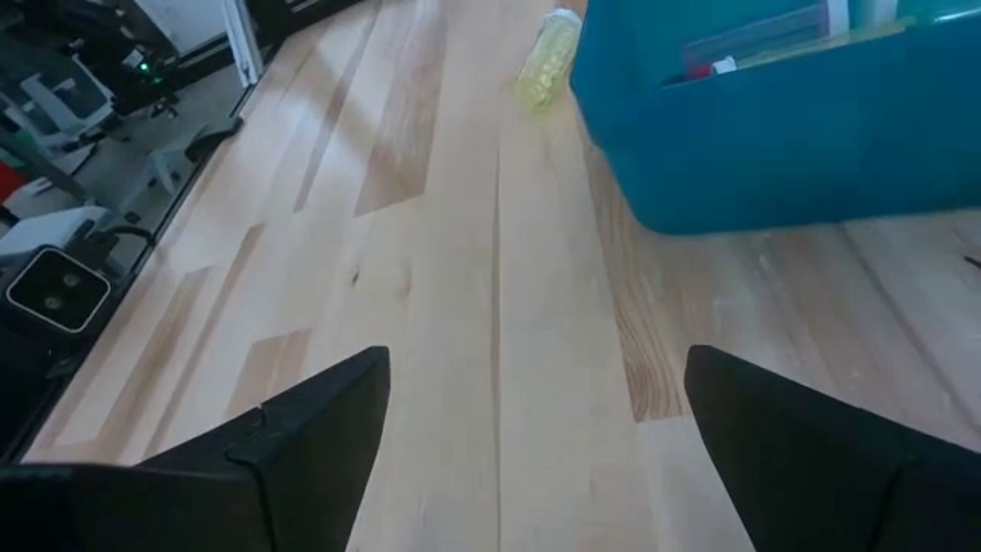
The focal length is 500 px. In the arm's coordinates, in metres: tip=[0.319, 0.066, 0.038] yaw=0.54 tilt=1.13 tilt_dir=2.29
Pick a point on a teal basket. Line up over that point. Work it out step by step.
Teal basket: at (825, 137)
Spot straight below the gripper: (595, 461)
Offset right in the image ≈ 0.083 m
Offset up in the image ≈ 0.063 m
Image right, in the arm's axes = (cos(yaw), sin(yaw)) = (cos(0.54), sin(0.54)) = (0.858, 0.514)
Image up, in the arm's axes = (-sin(yaw), cos(yaw)) = (-0.514, 0.858)
Move = offset right × image right + offset up × image up = 0.083 × (0.858, 0.514) + 0.063 × (-0.514, 0.858) = (0.039, 0.097) m
Target = tip + move = (0.319, 0.066) + (0.039, 0.097) = (0.358, 0.163) m
Length of the move = √(0.039² + 0.097²) = 0.105 m
Lined up before the move (within 0.02 m)? 0.105 ≥ 0.02, so no
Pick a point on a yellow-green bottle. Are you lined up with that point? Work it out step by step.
Yellow-green bottle: at (549, 60)
Spot straight below the gripper: (595, 461)
Offset right in the image ≈ 0.009 m (as if seen from straight overhead; perspective puts the point's pixel left of the landing spot)
Offset up in the image ≈ 0.223 m
Image right, in the arm's axes = (cos(yaw), sin(yaw)) = (cos(0.54), sin(0.54)) = (0.858, 0.514)
Image up, in the arm's axes = (-sin(yaw), cos(yaw)) = (-0.514, 0.858)
Move = offset right × image right + offset up × image up = 0.009 × (0.858, 0.514) + 0.223 × (-0.514, 0.858) = (-0.107, 0.196) m
Target = tip + move = (0.319, 0.066) + (-0.107, 0.196) = (0.212, 0.262) m
Length of the move = √((-0.107)² + 0.196²) = 0.223 m
Lined up (within 0.02 m)? 0.223 ≥ 0.02, so no
